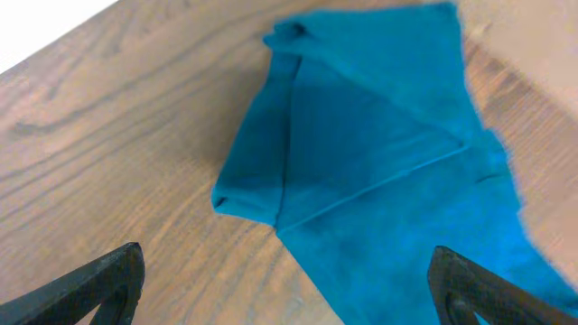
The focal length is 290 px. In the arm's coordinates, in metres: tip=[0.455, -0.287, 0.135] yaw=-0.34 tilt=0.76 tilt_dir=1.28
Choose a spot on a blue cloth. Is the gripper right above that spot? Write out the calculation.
Blue cloth: pixel (366, 167)
Going straight down, the gripper lands at: (295, 263)
Offset right in the image ≈ 0.052 m
Offset up in the image ≈ 0.066 m
Image right, in the arm's axes = (cos(yaw), sin(yaw)) = (cos(-0.34), sin(-0.34)) = (0.943, -0.333)
Image up, in the arm's axes = (-sin(yaw), cos(yaw)) = (0.333, 0.943)
Move = offset right × image right + offset up × image up = 0.052 × (0.943, -0.333) + 0.066 × (0.333, 0.943) = (0.071, 0.045) m
New position = tip + move = (0.455, -0.287) + (0.071, 0.045) = (0.526, -0.242) m
Distance to move = √(0.071² + 0.045²) = 0.084 m
Lined up (within 0.02 m)? 0.084 ≥ 0.02, so no
